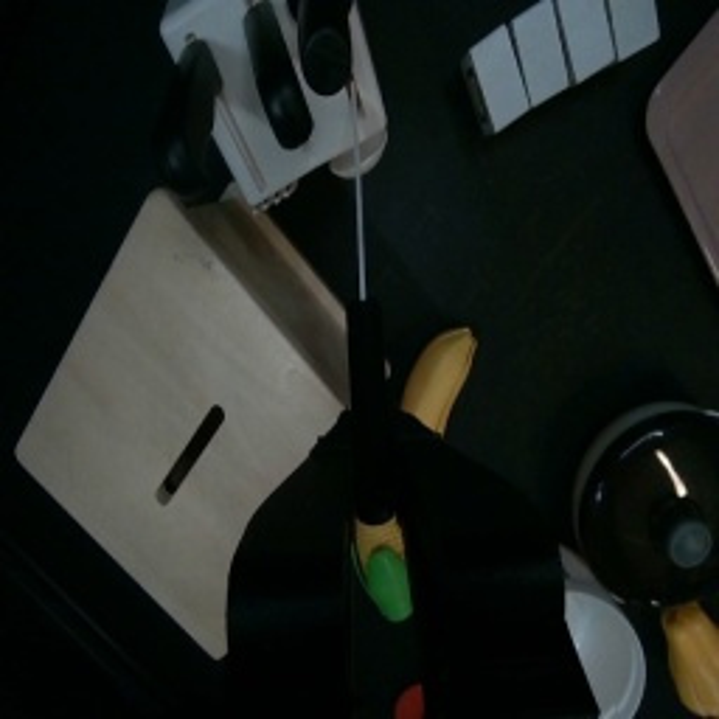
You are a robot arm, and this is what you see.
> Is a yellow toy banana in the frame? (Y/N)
Y.
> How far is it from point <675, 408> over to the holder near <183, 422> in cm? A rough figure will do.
Approximately 30 cm.
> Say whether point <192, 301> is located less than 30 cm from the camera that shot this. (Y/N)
Y.
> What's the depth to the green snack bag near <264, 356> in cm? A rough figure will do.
I don't see the green snack bag anywhere in the frame.
